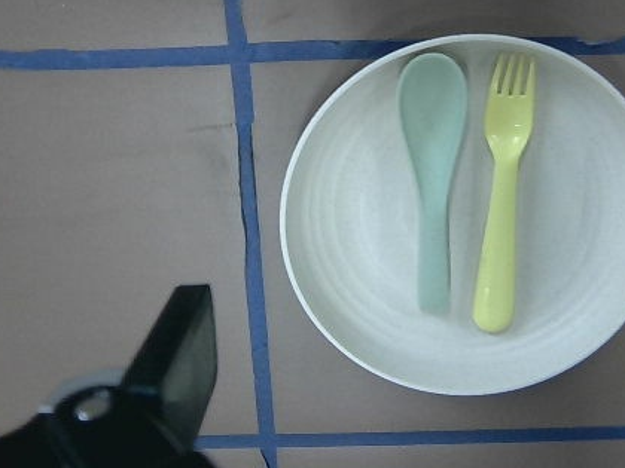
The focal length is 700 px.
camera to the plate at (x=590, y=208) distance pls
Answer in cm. 38.6cm
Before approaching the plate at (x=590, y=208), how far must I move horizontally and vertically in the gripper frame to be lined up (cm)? 10.4cm to the right and 5.0cm down
